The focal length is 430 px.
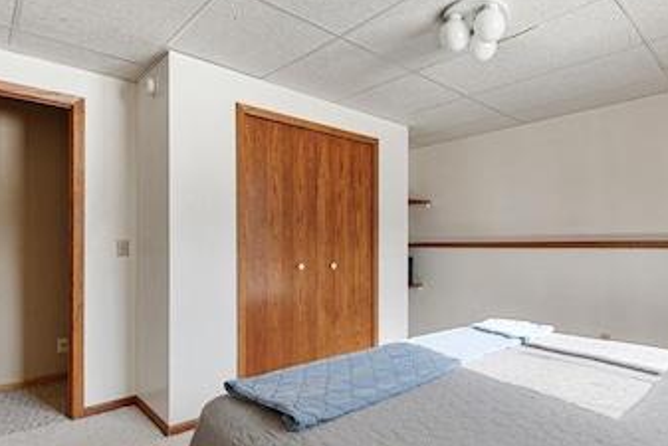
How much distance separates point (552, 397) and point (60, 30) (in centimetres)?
284

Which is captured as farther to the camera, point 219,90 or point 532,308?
point 532,308

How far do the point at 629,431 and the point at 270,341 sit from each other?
2415 millimetres

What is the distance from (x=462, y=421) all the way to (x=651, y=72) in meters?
2.63

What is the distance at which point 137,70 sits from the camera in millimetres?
3026

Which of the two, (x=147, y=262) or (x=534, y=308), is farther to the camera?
(x=534, y=308)

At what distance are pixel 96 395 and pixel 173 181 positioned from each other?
1495 mm

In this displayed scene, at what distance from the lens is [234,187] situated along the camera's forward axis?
2.92m

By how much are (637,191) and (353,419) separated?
290cm

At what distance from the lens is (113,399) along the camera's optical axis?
3083 mm

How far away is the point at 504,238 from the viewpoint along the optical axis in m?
3.86

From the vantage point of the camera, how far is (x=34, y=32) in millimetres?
2564

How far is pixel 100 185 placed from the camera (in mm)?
3099

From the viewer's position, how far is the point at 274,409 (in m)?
1.31

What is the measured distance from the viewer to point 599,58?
93.7 inches

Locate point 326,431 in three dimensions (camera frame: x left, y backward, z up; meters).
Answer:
(0.01, -1.17, -0.57)

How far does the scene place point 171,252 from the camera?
8.78 feet

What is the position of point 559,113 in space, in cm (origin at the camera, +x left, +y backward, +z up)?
(-191, -337, 90)

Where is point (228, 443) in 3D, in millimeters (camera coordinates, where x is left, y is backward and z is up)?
(270, -1246, -612)

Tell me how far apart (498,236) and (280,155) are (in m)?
2.14

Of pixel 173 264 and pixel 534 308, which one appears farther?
pixel 534 308
